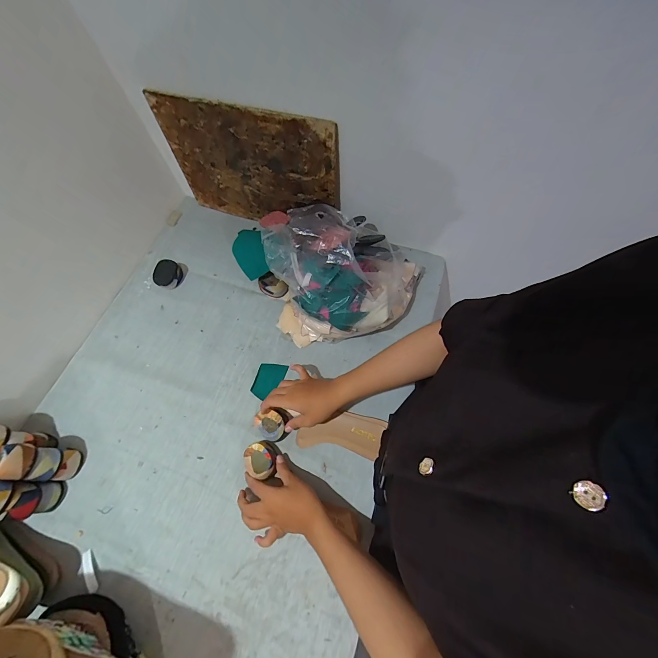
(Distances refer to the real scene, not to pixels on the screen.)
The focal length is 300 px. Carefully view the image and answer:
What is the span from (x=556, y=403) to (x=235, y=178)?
0.69m

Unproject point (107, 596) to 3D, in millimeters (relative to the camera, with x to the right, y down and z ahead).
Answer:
(-344, 415, 473)

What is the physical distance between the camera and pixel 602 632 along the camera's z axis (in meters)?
0.14

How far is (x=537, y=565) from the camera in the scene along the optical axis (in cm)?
16.8

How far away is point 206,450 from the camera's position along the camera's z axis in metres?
0.55

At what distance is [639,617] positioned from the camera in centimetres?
13.6

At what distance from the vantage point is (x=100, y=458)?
21.78 inches

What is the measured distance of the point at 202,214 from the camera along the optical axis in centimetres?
77.5

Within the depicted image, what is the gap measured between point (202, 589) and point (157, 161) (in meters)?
0.84

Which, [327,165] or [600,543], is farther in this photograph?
[327,165]

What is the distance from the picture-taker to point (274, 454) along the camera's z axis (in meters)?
0.52

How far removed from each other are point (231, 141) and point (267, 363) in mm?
431

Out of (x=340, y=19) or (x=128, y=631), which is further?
(x=128, y=631)

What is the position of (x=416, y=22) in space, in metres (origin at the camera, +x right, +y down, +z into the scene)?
(0.083, -0.293, 0.291)

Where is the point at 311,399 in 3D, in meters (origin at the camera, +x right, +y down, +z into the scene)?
(-0.029, 0.115, 0.498)

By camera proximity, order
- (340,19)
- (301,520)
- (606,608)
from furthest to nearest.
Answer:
(301,520) → (340,19) → (606,608)

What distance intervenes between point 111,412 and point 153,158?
22.08 inches

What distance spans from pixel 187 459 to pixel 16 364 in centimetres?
37.9

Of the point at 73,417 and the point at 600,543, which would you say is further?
the point at 73,417

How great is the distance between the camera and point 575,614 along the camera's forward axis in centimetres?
15.0

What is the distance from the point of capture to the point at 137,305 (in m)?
0.68

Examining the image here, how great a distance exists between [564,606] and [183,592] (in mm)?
537

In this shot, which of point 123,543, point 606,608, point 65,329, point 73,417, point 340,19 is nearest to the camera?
point 606,608
